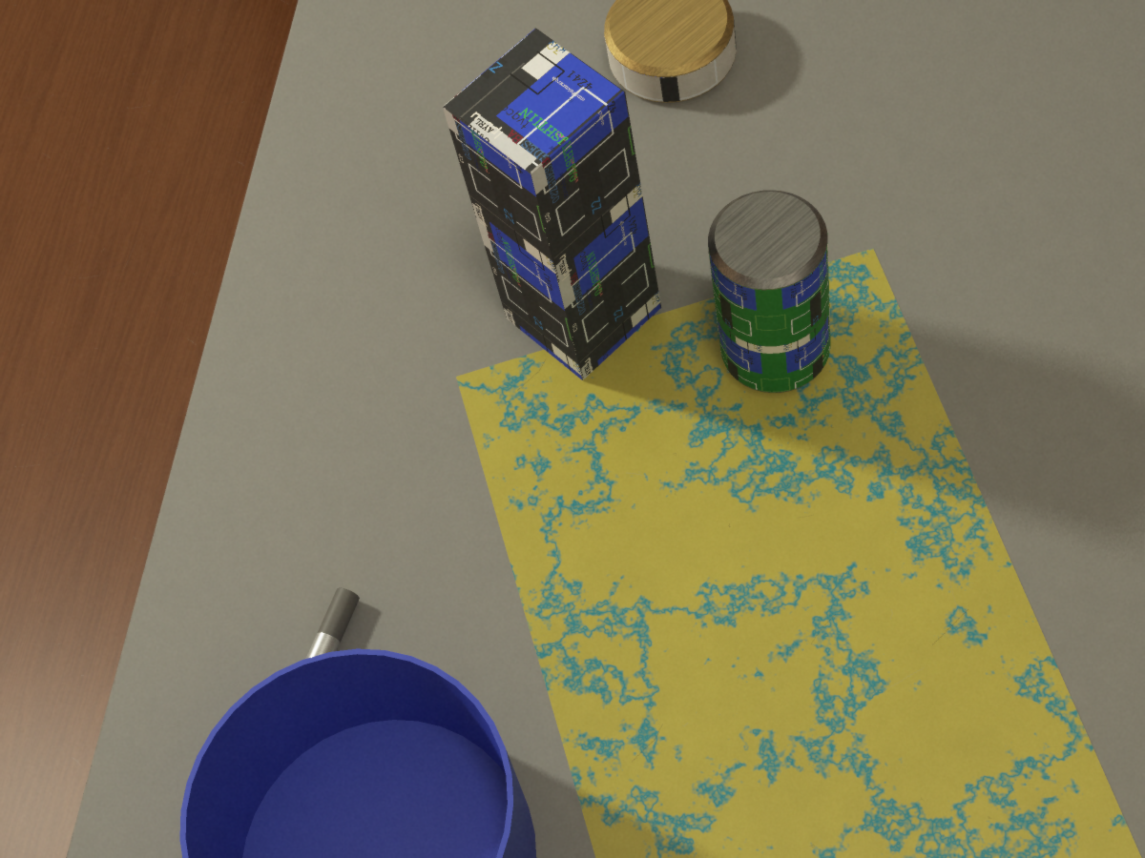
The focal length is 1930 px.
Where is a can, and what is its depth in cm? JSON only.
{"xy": [670, 47], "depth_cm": 124.7}
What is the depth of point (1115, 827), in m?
1.00
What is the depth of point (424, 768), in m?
1.06
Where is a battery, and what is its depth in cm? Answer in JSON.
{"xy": [334, 623], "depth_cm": 110.3}
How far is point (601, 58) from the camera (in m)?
1.29
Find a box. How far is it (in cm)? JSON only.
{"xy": [557, 200], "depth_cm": 102.6}
